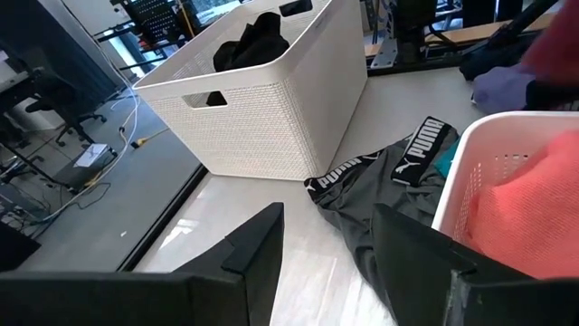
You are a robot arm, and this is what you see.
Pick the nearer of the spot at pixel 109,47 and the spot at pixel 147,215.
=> The spot at pixel 147,215.
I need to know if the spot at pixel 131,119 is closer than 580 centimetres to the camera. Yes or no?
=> Yes.
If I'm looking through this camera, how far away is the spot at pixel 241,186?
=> ~56 centimetres.
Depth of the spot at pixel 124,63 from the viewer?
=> ~420 centimetres.
